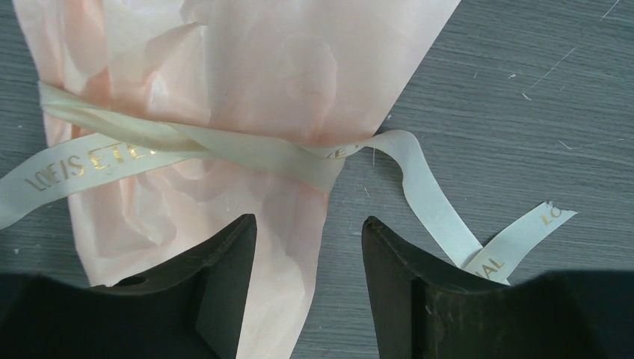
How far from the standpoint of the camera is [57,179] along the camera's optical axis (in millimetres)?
150

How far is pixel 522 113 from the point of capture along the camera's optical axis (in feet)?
0.71

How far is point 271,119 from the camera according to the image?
0.17 meters

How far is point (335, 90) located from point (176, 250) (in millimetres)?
123

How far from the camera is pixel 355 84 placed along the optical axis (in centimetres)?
18.1

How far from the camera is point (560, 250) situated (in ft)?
0.80

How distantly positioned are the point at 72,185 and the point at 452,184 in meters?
0.22

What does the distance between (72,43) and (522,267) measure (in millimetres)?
309

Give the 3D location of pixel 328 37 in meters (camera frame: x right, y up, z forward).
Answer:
(0.008, 0.077, 0.169)

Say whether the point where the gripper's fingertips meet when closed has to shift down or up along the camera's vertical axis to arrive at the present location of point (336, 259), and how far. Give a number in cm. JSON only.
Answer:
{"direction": "down", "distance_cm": 3.4}

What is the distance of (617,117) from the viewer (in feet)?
0.74

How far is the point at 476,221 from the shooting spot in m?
0.23

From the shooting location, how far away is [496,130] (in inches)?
8.54

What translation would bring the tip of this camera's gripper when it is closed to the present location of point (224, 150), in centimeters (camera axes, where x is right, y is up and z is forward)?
(-4.1, 3.5, 1.3)

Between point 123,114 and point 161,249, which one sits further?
point 161,249

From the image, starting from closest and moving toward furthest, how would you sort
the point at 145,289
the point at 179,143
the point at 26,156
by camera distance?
1. the point at 145,289
2. the point at 179,143
3. the point at 26,156

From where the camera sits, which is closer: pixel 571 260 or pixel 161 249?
pixel 161 249

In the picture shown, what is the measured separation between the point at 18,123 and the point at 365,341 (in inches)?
10.43

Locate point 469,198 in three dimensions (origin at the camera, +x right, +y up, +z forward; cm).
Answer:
(11.0, -1.1, 22.6)

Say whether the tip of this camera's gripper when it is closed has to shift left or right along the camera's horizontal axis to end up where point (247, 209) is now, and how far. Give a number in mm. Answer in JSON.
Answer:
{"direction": "left", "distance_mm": 32}

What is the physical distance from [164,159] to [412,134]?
148 millimetres

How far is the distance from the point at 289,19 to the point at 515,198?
7.67 inches

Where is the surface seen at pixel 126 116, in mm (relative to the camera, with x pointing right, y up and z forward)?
(-85, 31, 146)

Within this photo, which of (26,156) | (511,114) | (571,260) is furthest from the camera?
(571,260)

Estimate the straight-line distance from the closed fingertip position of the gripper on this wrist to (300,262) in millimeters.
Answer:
46

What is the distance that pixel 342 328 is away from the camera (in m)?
0.24

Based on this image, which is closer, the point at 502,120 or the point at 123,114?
the point at 123,114
